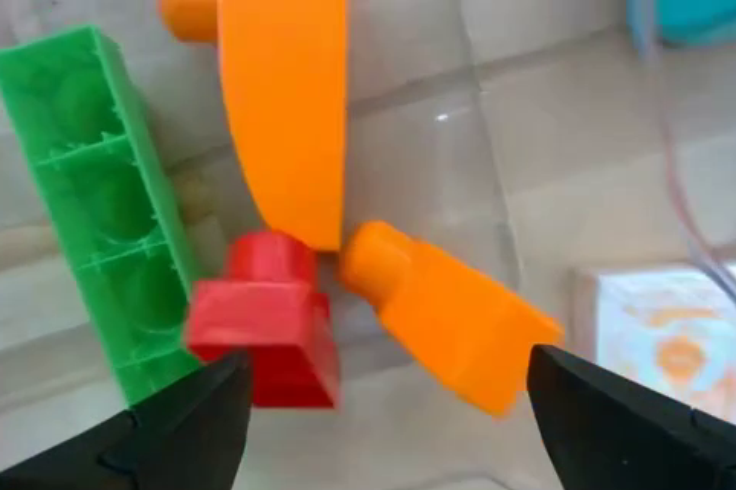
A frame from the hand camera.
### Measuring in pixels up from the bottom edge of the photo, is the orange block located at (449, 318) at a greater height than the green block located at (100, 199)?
No.

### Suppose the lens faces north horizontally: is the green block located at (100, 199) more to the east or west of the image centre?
West.

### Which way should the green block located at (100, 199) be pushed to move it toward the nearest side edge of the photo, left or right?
Left.

